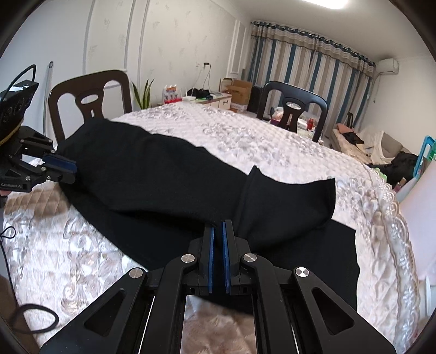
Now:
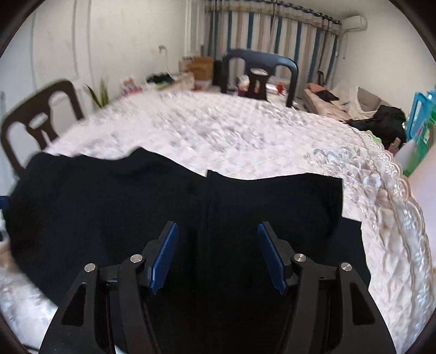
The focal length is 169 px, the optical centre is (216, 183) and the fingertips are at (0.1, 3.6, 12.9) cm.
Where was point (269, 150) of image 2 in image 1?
[292, 169]
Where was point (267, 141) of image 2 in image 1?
[291, 162]
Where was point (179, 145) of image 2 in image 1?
[224, 151]
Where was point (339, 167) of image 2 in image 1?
[345, 193]
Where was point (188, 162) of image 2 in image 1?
[232, 164]
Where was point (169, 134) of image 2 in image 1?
[216, 141]
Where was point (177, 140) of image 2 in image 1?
[223, 147]
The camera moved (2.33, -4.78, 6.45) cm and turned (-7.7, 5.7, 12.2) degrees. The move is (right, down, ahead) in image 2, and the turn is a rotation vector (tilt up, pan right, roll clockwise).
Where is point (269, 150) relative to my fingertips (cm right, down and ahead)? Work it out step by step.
Same point in image 1: (292, 169)
Lens distortion: too large to triangulate
Estimated depth ≈ 26.3 cm
Right of the camera ≈ 8.7 cm
Down from the camera ≈ -5.3 cm
Offset = (right, down, depth) - fingertips = (8.7, -5.3, 26.3) - (0.1, 3.6, 12.9) = (8.6, -8.9, 13.4) cm
Between the fingers? no
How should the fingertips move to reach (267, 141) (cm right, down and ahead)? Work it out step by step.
Same point in image 1: (291, 162)
Lens distortion: small
Without the rotation = (291, 162) rotated by (7.7, -5.7, -12.2) degrees = (265, 126)
Parallax in y = 126 - 141 = -15 px
Pixels from centre = 126 - 183 = -57 px
Depth = (focal length * move down - pixels from centre * move ahead) / parallax = (169 * (-4.78) - (-57) * 6.45) / (-15) = (-807.82 - (-367.65)) / (-15) = -440.17 / (-15) = 29.3 cm
Right of the camera ≈ 9.3 cm
Down from the camera ≈ -7.8 cm
Offset = (right, down, depth) - fingertips = (9.3, -7.8, 29.3) - (0.1, 3.6, 12.9) = (9.2, -11.4, 16.4) cm
Between the fingers? no
